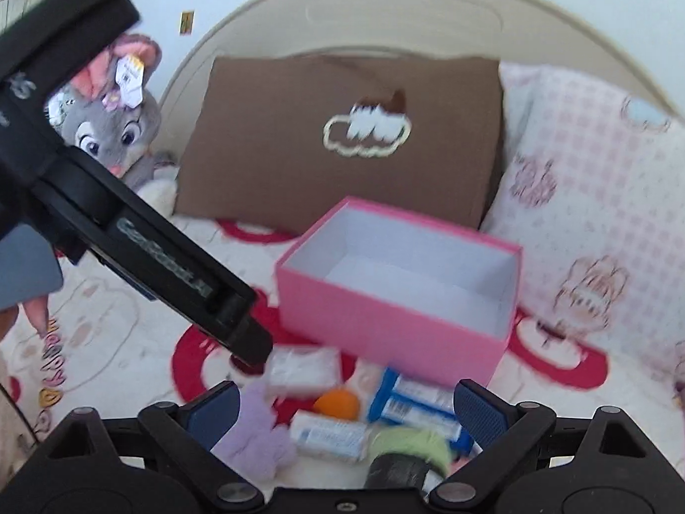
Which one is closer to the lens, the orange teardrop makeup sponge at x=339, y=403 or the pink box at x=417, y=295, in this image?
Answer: The orange teardrop makeup sponge.
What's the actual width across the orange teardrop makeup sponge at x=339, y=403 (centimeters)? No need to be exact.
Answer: 3 cm.
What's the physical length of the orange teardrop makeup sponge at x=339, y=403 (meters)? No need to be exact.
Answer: 0.05 m.
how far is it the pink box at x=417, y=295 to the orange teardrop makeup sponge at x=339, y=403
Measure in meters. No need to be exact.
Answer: 0.24 m.
